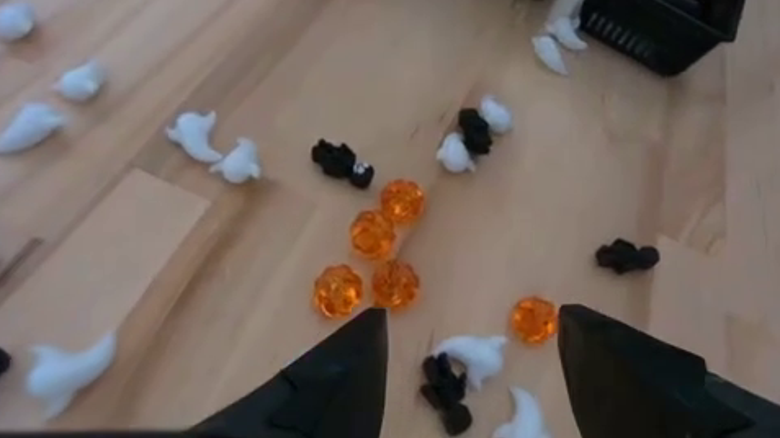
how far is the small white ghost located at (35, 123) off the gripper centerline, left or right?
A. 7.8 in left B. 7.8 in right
A
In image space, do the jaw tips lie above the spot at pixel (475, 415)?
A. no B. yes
B
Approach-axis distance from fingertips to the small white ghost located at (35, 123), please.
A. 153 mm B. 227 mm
A
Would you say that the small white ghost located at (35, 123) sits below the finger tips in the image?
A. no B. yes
A
